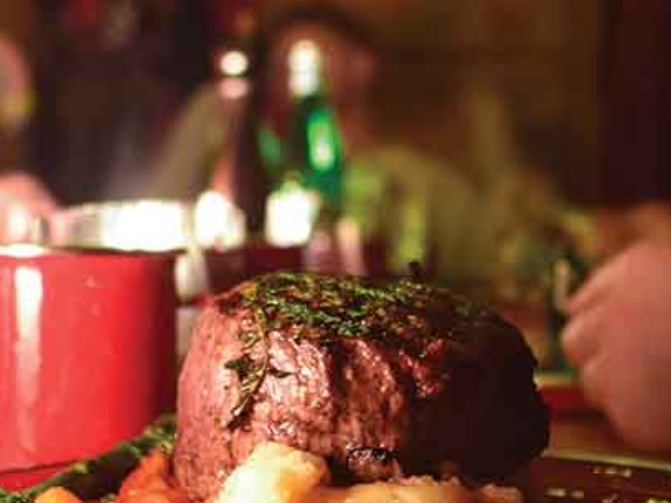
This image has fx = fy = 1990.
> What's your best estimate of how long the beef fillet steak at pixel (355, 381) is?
100 mm
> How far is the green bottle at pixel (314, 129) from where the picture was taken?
1637 mm
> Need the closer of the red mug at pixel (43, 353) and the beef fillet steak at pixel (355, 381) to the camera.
the beef fillet steak
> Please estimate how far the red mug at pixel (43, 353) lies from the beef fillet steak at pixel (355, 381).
158 mm
